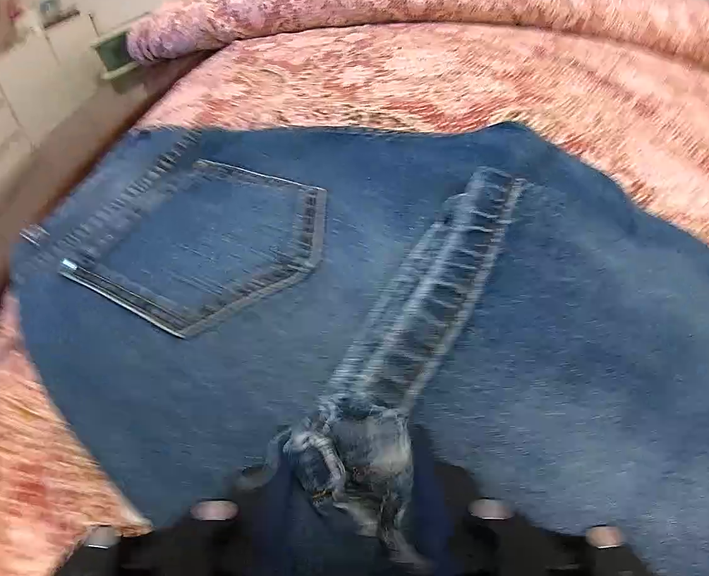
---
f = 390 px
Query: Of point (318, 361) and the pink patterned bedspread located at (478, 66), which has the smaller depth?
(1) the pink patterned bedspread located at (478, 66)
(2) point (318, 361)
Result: (2) point (318, 361)
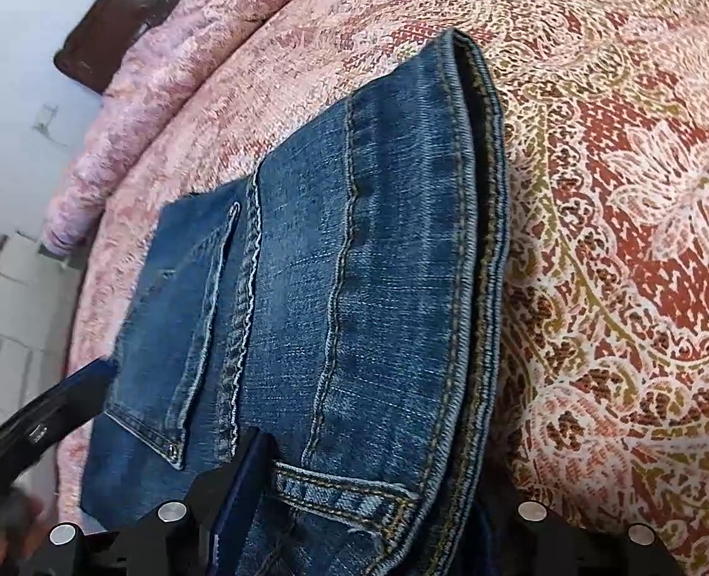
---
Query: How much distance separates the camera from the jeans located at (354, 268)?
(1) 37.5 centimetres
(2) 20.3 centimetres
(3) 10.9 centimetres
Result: (3) 10.9 centimetres
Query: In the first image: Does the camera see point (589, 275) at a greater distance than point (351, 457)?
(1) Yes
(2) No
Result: (1) Yes
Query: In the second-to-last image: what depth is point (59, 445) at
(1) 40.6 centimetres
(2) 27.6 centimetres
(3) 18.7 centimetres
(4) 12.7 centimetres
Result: (4) 12.7 centimetres
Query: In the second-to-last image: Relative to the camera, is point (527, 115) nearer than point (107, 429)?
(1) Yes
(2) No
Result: (2) No
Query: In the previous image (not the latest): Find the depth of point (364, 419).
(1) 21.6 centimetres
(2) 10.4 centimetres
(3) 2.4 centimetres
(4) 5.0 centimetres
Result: (2) 10.4 centimetres
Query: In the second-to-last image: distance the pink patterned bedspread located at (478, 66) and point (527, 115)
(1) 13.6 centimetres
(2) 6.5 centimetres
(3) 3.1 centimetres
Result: (1) 13.6 centimetres
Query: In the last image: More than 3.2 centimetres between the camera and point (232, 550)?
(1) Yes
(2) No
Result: (1) Yes
